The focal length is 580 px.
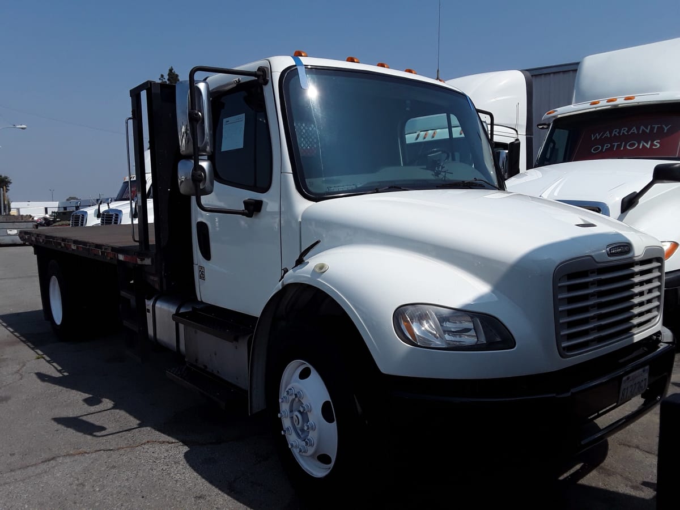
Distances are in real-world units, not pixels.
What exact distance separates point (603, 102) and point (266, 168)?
5066 mm

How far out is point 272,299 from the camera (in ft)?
10.1

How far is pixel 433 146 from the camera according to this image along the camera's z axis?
12.1 ft

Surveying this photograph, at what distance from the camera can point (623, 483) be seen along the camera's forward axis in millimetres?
3262

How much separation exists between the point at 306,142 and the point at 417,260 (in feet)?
3.42

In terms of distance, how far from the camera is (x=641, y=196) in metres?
5.29

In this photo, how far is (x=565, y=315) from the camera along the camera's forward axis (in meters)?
2.44

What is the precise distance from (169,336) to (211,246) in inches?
39.1

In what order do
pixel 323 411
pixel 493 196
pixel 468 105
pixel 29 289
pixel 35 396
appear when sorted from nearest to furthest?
1. pixel 323 411
2. pixel 493 196
3. pixel 468 105
4. pixel 35 396
5. pixel 29 289

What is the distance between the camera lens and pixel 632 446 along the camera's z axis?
371 cm

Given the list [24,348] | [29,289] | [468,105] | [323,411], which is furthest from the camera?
[29,289]

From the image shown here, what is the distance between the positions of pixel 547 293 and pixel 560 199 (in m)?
3.61

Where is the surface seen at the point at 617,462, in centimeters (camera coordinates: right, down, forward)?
(167, 125, 350)

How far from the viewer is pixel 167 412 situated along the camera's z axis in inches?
178

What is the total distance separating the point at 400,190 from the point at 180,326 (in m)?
2.06

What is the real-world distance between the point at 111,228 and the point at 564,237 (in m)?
6.88

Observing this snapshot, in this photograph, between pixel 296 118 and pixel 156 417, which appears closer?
pixel 296 118

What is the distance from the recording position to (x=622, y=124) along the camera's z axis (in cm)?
673

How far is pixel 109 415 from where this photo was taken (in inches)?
178

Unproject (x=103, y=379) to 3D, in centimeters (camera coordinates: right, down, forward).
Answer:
(-220, 116, 543)

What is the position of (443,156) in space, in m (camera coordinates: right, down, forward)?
(0.67, -0.63, 3.73)

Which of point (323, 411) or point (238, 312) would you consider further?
point (238, 312)
